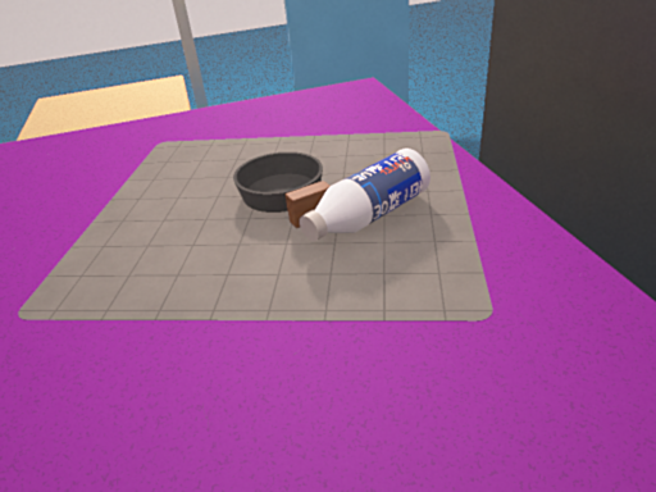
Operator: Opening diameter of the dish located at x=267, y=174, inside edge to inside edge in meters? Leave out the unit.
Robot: 0.107
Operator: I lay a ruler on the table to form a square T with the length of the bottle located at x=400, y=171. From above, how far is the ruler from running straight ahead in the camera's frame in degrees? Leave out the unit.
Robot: 42
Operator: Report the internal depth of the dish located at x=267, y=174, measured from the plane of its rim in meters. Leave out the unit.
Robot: 0.029
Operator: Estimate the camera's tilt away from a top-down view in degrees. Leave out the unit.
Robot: 55
